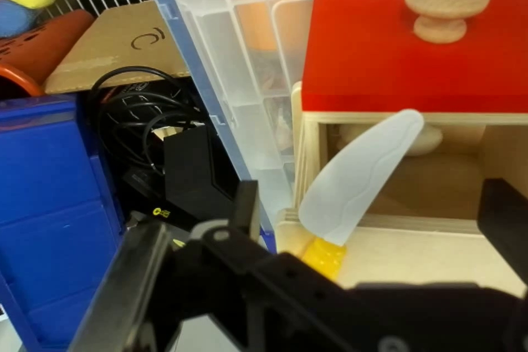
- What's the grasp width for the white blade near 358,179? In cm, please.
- I'd estimate 2.2 cm.
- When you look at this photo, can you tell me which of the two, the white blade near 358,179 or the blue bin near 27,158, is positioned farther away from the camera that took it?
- The blue bin, I'd say.
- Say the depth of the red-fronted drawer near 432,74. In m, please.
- The red-fronted drawer near 432,74 sits about 0.156 m away.
